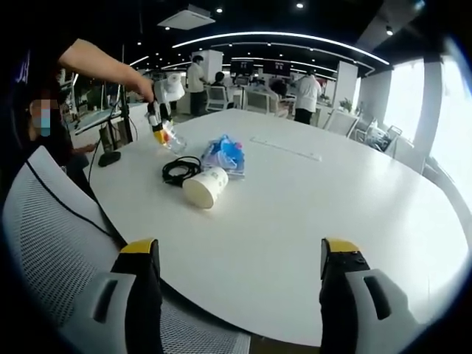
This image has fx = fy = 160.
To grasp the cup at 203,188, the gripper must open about 6.3 centimetres.
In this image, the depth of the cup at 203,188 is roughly 28.5 centimetres.
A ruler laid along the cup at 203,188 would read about 9.6 centimetres.
